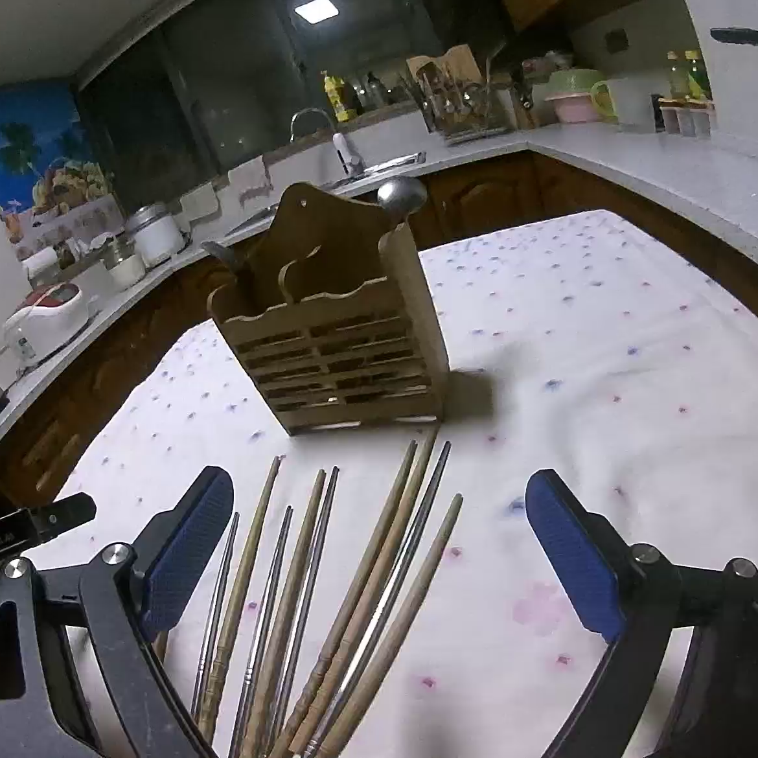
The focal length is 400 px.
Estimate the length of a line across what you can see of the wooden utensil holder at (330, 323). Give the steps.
Actual size ≈ 18.7 cm
Edge pixels: (289, 187), (351, 422)
Size in the image = √((351 − 289)² + (422 − 187)²) = 243 px
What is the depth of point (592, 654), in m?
0.120
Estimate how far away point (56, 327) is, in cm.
97.4
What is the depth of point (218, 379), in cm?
48.1
